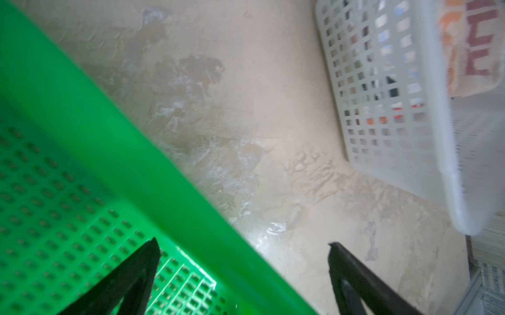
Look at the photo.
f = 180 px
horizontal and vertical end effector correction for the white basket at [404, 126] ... Right: 13.6 centimeters; up: 4.0 centimeters
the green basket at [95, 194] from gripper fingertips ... 11.1 centimeters
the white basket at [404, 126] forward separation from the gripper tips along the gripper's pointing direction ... 7.7 centimeters
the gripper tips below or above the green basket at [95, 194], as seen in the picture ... Below
